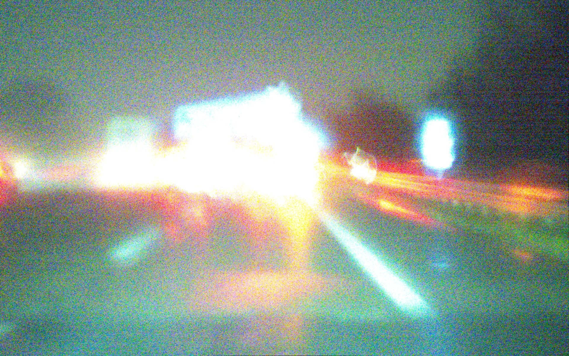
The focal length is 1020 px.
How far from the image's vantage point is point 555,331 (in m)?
9.18

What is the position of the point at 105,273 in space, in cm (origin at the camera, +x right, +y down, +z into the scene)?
(-239, 132, 1366)

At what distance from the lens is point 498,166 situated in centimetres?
3868

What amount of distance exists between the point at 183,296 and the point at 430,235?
2880 cm

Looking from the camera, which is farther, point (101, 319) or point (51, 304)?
point (51, 304)

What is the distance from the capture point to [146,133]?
5817 centimetres

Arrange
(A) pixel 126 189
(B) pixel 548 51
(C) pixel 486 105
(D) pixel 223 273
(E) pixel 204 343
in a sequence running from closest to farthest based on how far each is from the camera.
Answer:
(E) pixel 204 343 → (D) pixel 223 273 → (B) pixel 548 51 → (C) pixel 486 105 → (A) pixel 126 189

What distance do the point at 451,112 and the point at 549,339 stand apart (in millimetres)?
30608

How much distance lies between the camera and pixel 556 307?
10673mm

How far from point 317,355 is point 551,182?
24.5m

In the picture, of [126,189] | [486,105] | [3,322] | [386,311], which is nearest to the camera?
[3,322]

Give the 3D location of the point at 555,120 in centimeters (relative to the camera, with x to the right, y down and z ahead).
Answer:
(780, -154, 2902)

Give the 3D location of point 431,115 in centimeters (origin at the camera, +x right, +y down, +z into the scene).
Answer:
(572, -225, 3906)

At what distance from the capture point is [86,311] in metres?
10.1

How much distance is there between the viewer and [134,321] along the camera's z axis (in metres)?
9.71

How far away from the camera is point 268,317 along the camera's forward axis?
9957 millimetres

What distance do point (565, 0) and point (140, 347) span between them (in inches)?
784

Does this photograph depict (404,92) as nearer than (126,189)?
Yes

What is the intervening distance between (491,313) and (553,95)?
2026 cm

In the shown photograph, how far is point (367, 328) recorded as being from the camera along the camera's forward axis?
936 centimetres

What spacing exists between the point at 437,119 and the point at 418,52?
2647 mm

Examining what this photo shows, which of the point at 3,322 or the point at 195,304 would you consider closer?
the point at 3,322

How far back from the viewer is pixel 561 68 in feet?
96.9
